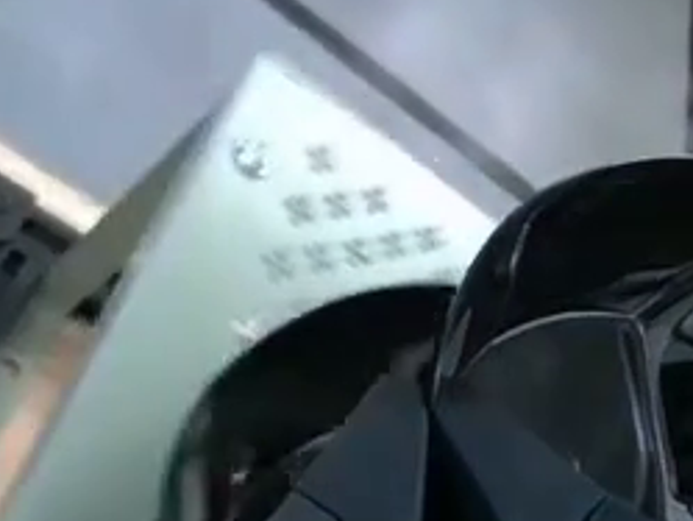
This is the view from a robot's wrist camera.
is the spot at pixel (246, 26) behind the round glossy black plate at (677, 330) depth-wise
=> yes
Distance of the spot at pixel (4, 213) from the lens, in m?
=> 0.30 m
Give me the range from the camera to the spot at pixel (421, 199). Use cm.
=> 22 cm
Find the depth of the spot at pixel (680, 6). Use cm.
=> 311 cm
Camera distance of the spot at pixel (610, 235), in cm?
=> 13 cm
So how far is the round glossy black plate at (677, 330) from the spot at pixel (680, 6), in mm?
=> 3303 mm
